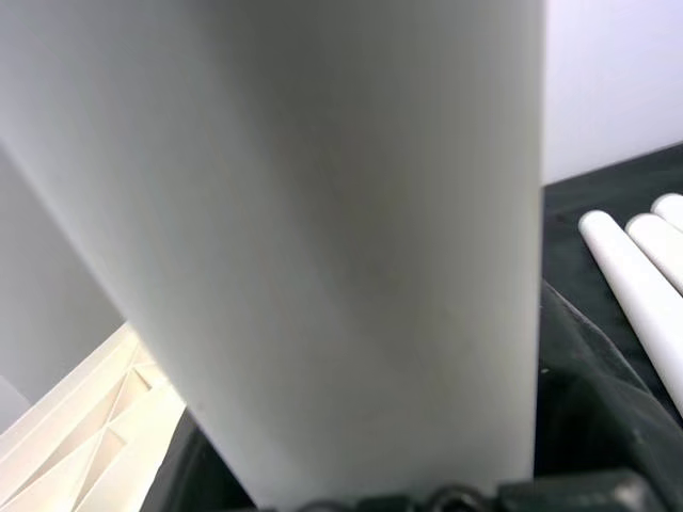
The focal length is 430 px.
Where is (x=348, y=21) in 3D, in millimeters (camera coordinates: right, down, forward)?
(1, -21, 39)

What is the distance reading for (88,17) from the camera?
0.126 ft

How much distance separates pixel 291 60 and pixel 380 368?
0.037m

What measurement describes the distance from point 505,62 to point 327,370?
41mm

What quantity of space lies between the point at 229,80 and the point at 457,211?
0.090ft

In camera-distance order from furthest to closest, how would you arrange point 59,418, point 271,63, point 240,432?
point 59,418 > point 240,432 > point 271,63

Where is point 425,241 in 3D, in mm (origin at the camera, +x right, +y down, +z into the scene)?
(9, -1, 49)

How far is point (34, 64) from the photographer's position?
0.134 ft

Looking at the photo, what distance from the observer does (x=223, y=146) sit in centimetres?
4.2

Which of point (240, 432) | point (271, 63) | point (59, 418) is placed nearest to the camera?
point (271, 63)

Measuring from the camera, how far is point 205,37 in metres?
0.039

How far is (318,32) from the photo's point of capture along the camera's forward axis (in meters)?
0.039

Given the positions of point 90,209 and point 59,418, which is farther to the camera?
point 59,418

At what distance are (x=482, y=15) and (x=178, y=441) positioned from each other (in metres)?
0.074

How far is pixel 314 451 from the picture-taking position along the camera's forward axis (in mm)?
62

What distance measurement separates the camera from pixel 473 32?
42 mm

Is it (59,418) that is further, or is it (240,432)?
(59,418)

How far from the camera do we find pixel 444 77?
1.70 inches

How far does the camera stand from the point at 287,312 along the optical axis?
5.1 centimetres

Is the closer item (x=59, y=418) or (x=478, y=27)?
(x=478, y=27)

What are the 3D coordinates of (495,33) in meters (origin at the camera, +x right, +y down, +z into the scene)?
(0.015, -0.022, 0.043)
